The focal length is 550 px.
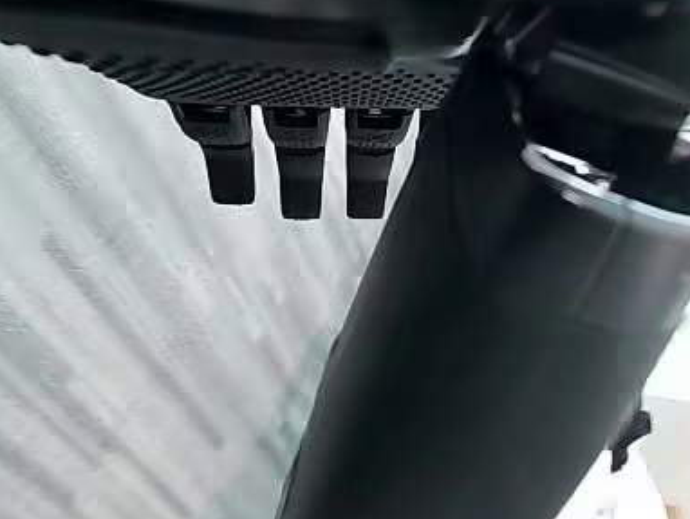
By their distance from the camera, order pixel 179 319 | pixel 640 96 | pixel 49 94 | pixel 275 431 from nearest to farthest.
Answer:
1. pixel 640 96
2. pixel 49 94
3. pixel 179 319
4. pixel 275 431

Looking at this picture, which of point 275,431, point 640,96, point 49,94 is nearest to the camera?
point 640,96

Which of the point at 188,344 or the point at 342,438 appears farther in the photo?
the point at 188,344

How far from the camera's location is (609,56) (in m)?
0.054

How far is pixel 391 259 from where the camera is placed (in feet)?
0.224

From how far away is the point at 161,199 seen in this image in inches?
35.47

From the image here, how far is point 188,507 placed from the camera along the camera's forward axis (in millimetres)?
1012

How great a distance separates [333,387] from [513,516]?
2.8 cm

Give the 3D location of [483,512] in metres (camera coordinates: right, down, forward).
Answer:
(0.017, 0.032, 0.072)

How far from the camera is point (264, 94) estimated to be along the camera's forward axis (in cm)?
8.8

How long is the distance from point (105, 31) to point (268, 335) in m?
1.146

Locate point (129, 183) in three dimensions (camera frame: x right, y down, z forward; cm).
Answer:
(-33.2, -11.8, 84.2)

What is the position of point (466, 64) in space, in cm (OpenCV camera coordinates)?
(1.4, -2.2, 6.0)

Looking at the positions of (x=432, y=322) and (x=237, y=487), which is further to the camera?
(x=237, y=487)

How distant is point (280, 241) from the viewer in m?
1.202

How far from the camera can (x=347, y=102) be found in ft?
0.314

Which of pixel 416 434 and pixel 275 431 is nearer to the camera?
pixel 416 434

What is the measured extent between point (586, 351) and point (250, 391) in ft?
3.716

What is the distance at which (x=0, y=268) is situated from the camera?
69.2cm

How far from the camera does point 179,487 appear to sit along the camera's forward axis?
990mm

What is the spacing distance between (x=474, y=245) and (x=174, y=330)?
3.114 feet

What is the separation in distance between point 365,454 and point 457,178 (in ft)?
0.123
